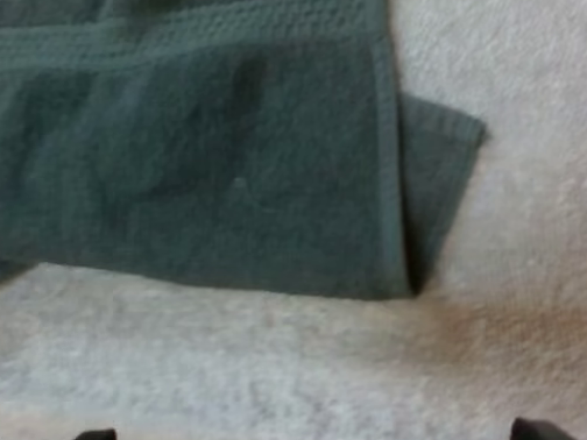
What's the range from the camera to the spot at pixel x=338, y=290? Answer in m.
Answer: Roughly 0.292 m from the viewpoint.
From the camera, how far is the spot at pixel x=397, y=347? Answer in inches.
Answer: 11.3 in from the camera.
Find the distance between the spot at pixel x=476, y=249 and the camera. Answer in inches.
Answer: Roughly 11.2 in.
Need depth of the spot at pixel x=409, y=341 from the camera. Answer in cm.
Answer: Roughly 28.6 cm.
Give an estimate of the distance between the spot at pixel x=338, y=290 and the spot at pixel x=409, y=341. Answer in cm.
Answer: roughly 3.5 cm
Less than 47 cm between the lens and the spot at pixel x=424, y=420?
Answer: yep
